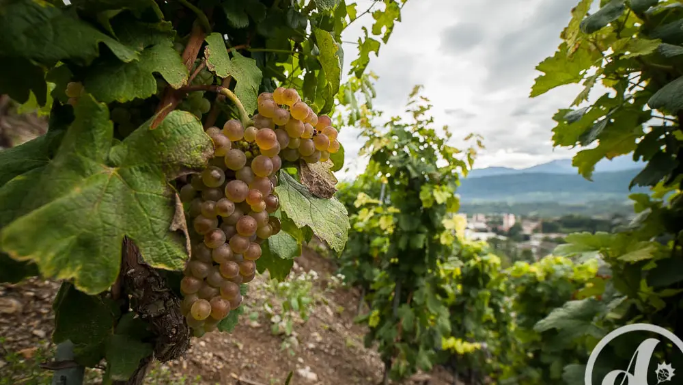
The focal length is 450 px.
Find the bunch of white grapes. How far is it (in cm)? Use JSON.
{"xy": [243, 200], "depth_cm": 30.0}
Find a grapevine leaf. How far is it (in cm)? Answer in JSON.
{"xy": [135, 76], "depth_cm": 29.0}
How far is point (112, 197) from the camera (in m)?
0.248
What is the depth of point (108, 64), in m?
0.294
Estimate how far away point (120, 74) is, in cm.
29.0
